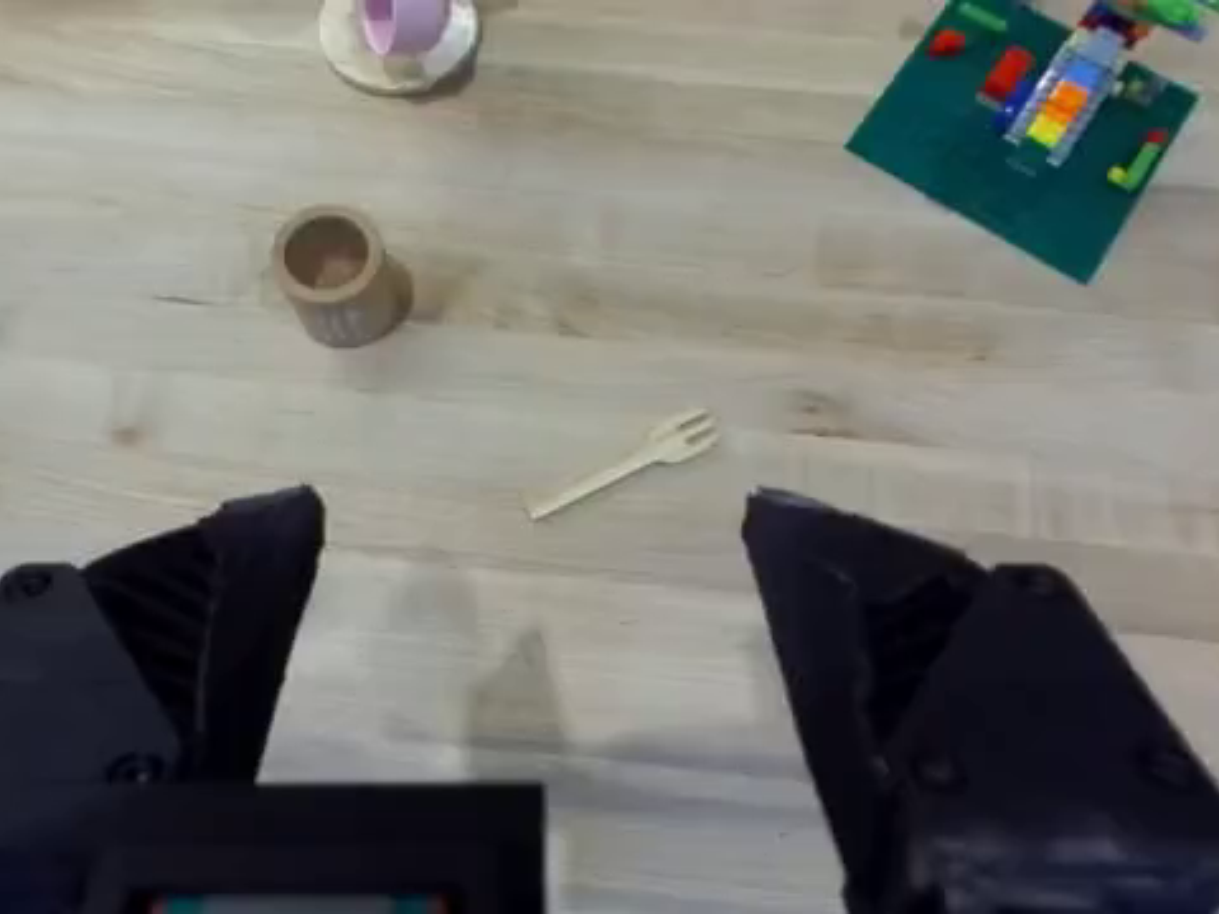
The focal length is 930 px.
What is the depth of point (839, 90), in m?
0.578
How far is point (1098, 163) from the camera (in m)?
0.557
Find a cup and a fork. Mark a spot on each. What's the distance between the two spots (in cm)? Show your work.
Cup: pixel (331, 270), depth ≈ 51.1 cm
Fork: pixel (626, 468), depth ≈ 49.5 cm
Difference across the image ≈ 19.4 cm
Depth difference = 51.1 − 49.5 = 1.6 cm
Total distance = √(difference across the image² + depth difference²) = √(19.4² + 1.6²) = 19.5 cm
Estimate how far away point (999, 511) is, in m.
0.493
